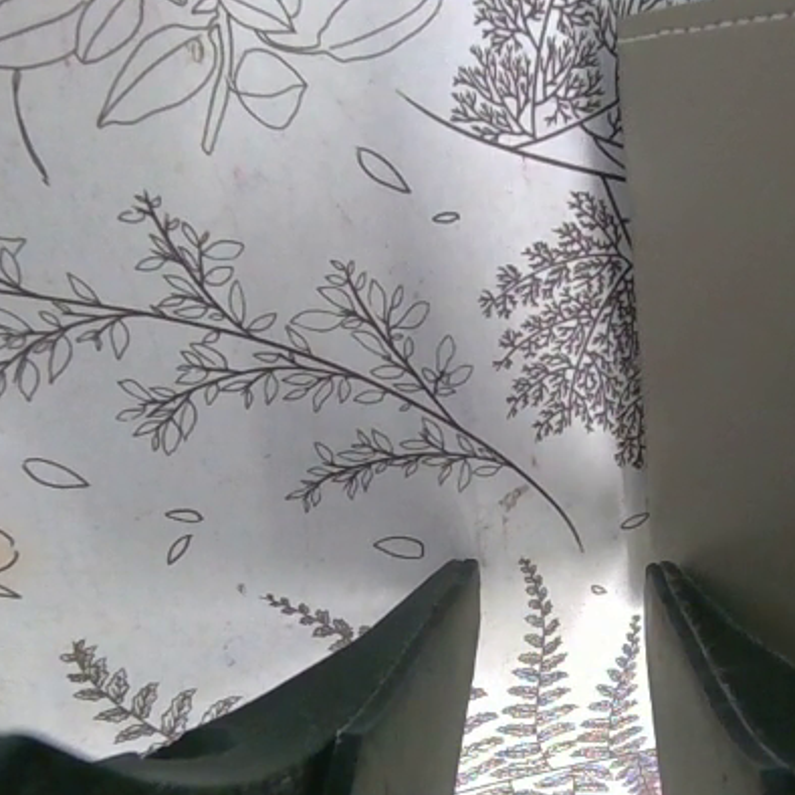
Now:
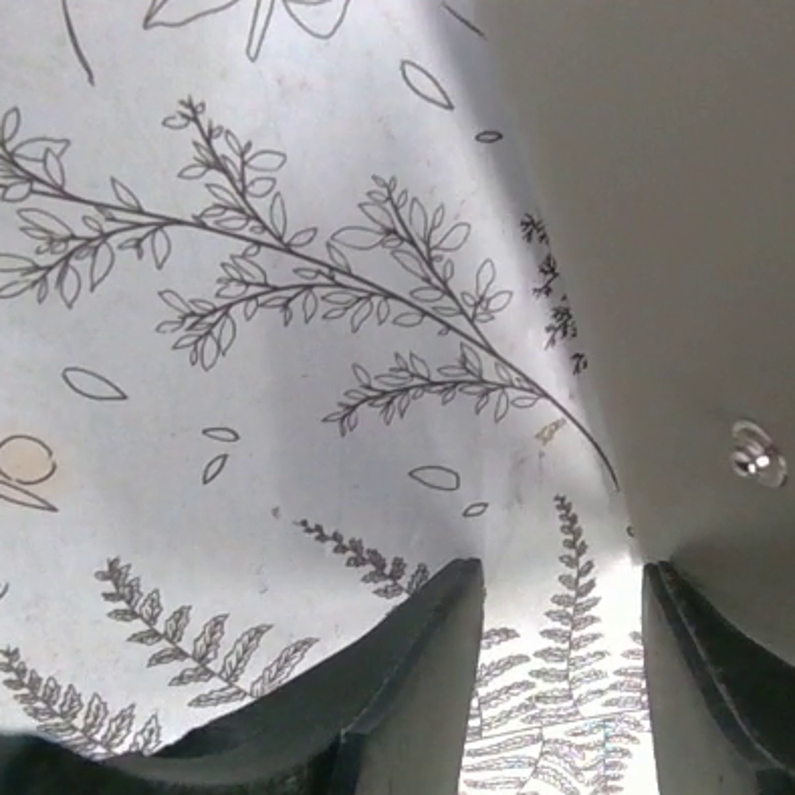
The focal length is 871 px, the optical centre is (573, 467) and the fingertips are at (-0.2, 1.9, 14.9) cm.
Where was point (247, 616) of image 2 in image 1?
[215, 689]
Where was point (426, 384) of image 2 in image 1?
[389, 458]
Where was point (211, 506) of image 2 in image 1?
[176, 585]
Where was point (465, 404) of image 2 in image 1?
[427, 476]
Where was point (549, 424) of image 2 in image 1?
[512, 491]
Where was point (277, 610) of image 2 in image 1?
[245, 682]
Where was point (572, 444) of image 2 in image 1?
[535, 509]
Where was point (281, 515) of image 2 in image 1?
[246, 591]
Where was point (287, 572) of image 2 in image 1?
[254, 644]
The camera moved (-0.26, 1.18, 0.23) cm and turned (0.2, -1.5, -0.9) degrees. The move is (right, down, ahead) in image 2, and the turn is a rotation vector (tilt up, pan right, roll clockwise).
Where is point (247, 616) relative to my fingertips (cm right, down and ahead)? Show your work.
Same point in image 1: (215, 689)
Lens distortion: small
Without the rotation = (215, 689) rotated by (-0.2, 1.5, 0.9) degrees = (238, 684)
Disparity in y = 684 − 616 = 68 px
Pixels from centre = 684 − 467 = 217 px
Depth = (focal length × move down − pixels from centre × move ahead) ÷ disparity = (871 × 1.18 − 217 × 0.23) ÷ 68 = (1027.78 − 49.91) ÷ 68 = 977.87 ÷ 68 = 14.4 cm
Right of the camera = (x − centre x) × depth ÷ focal length = (247 − 573) × 14.4 ÷ 871 = -5.4 cm
Down from the camera = (y − centre y) × depth ÷ focal length = (616 − 467) × 14.4 ÷ 871 = 2.5 cm
From the fingertips = (right, down, depth) − fingertips = (-5.4, 2.5, 14.4) − (-0.2, 1.9, 14.9) = (-5.2, 0.6, -0.5) cm
Between the fingers? no
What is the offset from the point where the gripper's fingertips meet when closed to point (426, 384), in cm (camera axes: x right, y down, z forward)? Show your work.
Same point in image 1: (389, 458)
Lens distortion: small
Without the rotation = (389, 458) rotated by (-0.2, 1.5, 0.9) degrees = (413, 458)
Disparity in y = 458 − 384 = 74 px
Pixels from centre = 458 − 467 = -9 px
Depth = (focal length × move down − pixels from centre × move ahead) ÷ disparity = (871 × 1.18 − (-9) × 0.23) ÷ 74 = (1027.78 − (-2.07)) ÷ 74 = 1029.85 ÷ 74 = 13.9 cm
Right of the camera = (x − centre x) × depth ÷ focal length = (426 − 573) × 13.9 ÷ 871 = -2.3 cm
Down from the camera = (y − centre y) × depth ÷ focal length = (384 − 467) × 13.9 ÷ 871 = -1.3 cm
From the fingertips = (right, down, depth) − fingertips = (-2.3, -1.3, 13.9) − (-0.2, 1.9, 14.9) = (-2.1, -3.2, -1.0) cm
Between the fingers? no
